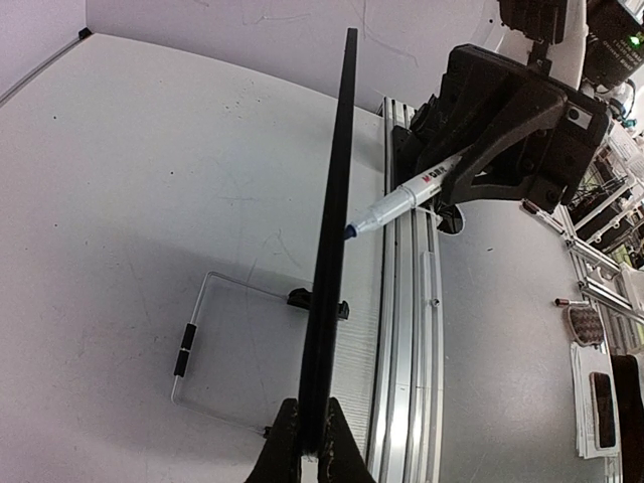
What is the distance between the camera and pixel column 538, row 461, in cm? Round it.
35 centimetres

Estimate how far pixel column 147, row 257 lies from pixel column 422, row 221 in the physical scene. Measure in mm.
405 millimetres

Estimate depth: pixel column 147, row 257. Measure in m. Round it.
0.37 metres

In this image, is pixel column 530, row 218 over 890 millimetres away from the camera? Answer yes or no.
No

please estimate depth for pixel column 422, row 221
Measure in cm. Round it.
53 centimetres

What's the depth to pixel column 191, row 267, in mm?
380 millimetres

